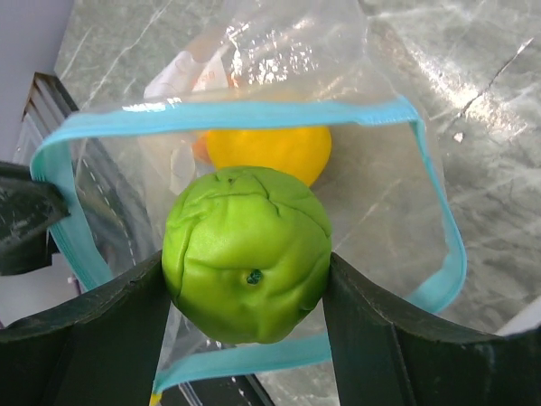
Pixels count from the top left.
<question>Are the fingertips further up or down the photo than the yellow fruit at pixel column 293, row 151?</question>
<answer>down</answer>
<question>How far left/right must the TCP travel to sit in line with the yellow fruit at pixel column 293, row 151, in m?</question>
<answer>0.025 m to the right</answer>
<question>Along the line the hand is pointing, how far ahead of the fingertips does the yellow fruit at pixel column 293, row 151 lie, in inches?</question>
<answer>3.2 in</answer>
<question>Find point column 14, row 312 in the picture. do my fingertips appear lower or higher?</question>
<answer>higher</answer>
